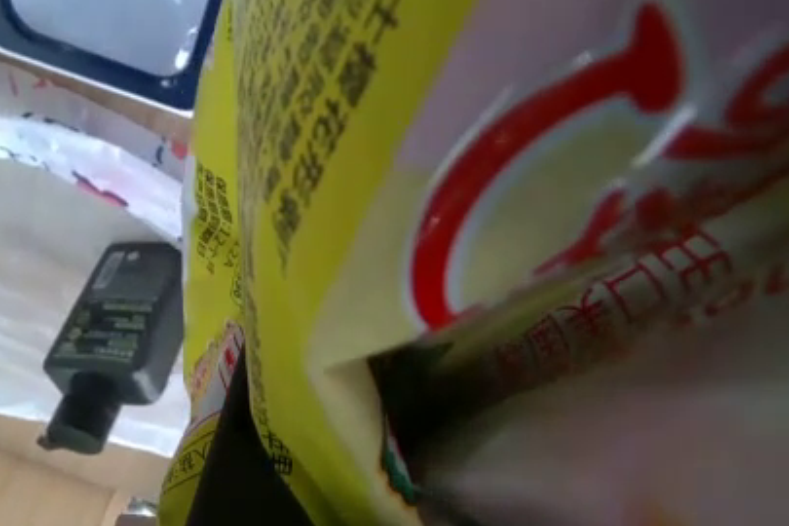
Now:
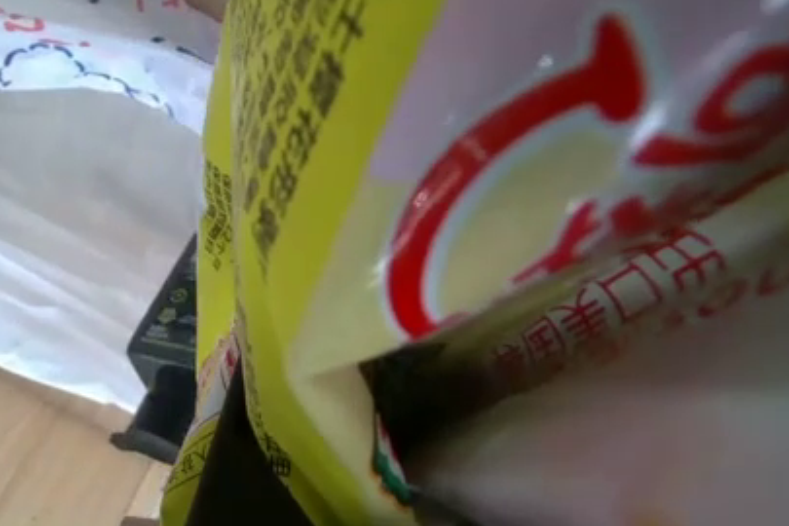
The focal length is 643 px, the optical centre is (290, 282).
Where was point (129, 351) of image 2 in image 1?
[45, 367]
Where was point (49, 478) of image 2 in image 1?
[13, 524]
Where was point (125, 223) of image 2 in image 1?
[39, 267]
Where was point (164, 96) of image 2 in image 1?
[39, 156]
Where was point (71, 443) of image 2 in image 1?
[30, 488]
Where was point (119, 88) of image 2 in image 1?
[5, 154]
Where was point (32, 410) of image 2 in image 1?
out of view
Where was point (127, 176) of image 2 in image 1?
[35, 227]
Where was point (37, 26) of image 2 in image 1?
out of view
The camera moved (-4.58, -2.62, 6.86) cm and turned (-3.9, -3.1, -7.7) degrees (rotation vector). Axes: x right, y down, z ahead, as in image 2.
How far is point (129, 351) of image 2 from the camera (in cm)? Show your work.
Same point in image 1: (45, 367)
Lens distortion: small
Corrected for the turn = (45, 367) rotated by (3.9, 3.1, 7.7) degrees = (79, 291)
Shift in y = 291 - 351 = -60 px
Pixels from centre = 291 - 282 = 9 px
Depth = (focal length * move down - pixels from centre * move ahead) / shift = (643 * (-2.62) - 9 * 6.86) / (-60) = (-1684.66 - 61.74) / (-60) = -1746.4 / (-60) = 29.1 cm
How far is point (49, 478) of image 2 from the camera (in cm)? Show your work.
Same point in image 1: (13, 524)
Lens distortion: small
Corrected for the turn = (13, 524) rotated by (3.9, 3.1, 7.7) degrees = (33, 436)
Shift in y = 436 - 478 = -42 px
Pixels from centre = 436 - 282 = 154 px
Depth = (focal length * move down - pixels from centre * move ahead) / shift = (643 * (-2.62) - 154 * 6.86) / (-42) = (-1684.66 - 1056.44) / (-42) = -2741.1 / (-42) = 65.3 cm
